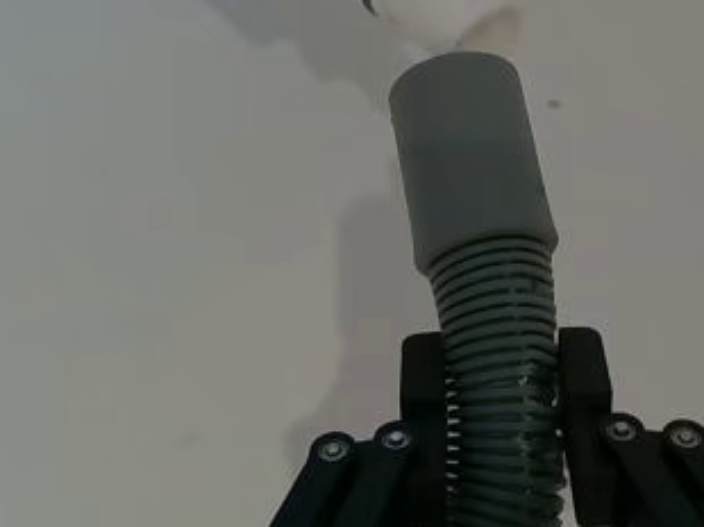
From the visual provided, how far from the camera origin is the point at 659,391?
1.025 feet

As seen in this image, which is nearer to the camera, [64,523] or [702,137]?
[64,523]

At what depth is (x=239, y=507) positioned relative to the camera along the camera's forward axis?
0.279 meters

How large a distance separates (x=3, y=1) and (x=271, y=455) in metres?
0.194

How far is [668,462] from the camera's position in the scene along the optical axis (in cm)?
13.9

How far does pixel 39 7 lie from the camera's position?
33.9cm

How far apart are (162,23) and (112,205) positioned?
78 millimetres

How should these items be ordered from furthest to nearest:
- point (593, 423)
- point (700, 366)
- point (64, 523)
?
point (700, 366) → point (64, 523) → point (593, 423)

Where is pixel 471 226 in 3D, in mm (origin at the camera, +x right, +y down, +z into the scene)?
(21, -7, 157)

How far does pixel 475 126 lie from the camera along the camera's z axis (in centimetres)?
16.1

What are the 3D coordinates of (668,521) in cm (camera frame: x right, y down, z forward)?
(4.5, 3.7, 12.7)

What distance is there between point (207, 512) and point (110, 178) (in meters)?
0.117

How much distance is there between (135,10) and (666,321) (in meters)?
0.232

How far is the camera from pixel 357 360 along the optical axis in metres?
0.301

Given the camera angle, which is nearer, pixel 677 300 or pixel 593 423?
pixel 593 423

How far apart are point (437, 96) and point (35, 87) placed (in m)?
0.208

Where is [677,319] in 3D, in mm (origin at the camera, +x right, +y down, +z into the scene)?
(121, 21, 324)

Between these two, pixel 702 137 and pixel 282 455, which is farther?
pixel 702 137

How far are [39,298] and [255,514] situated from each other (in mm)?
95

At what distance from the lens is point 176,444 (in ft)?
0.930

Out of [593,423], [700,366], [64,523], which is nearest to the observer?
[593,423]

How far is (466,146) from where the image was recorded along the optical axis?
16.1cm

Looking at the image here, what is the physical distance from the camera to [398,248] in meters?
0.320
